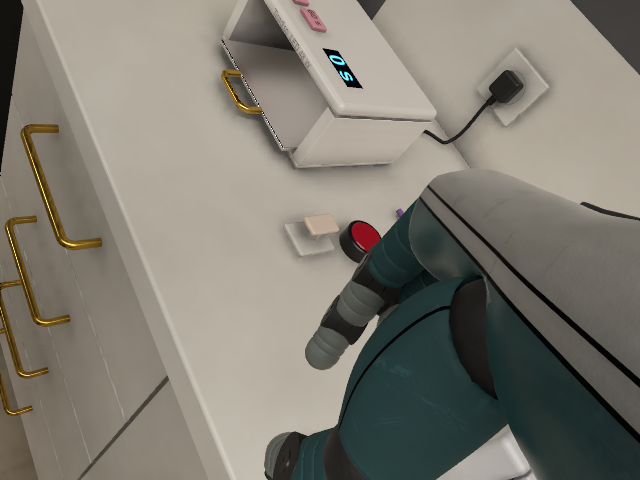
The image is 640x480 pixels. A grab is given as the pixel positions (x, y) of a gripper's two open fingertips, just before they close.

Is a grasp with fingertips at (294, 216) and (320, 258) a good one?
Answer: Yes

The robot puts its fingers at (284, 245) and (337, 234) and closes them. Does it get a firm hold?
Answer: Yes

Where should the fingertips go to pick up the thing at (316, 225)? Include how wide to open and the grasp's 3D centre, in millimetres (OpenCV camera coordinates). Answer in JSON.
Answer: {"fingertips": [[301, 219], [320, 254]], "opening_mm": 43, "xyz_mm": [-10, -4, 515]}

